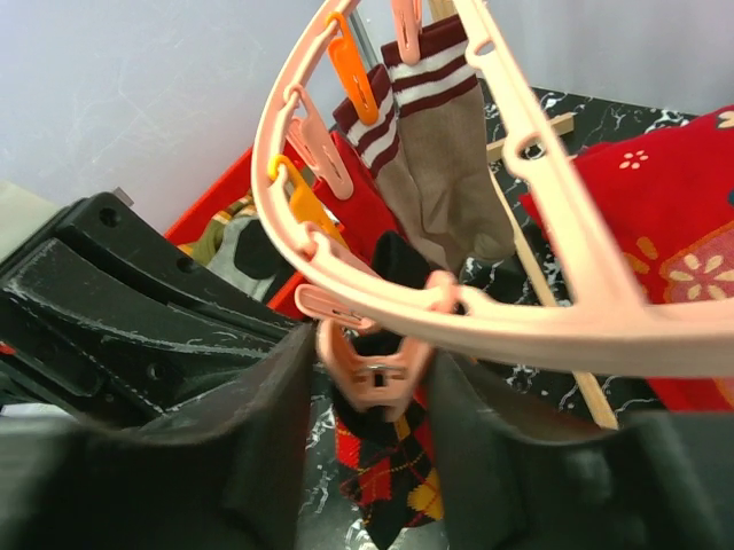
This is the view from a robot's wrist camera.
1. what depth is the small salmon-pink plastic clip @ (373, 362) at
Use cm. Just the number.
14.6
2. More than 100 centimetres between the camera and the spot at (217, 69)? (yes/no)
no
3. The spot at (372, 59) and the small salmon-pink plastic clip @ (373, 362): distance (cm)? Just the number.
87.0
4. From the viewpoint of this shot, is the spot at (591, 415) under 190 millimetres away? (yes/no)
no
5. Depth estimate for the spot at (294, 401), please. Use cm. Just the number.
10.4
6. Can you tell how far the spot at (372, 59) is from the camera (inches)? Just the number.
34.7
